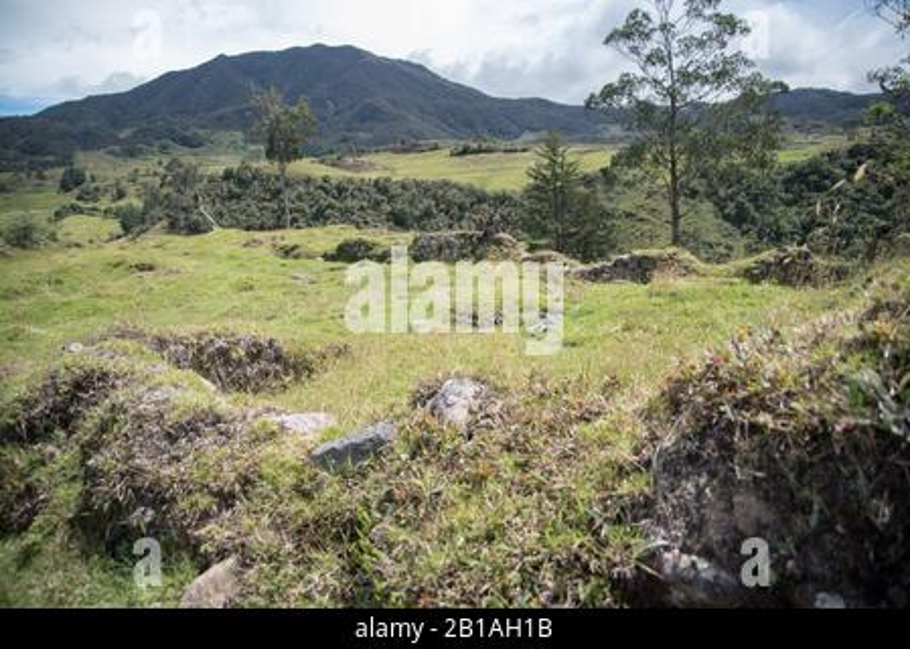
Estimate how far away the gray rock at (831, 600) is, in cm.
466.0
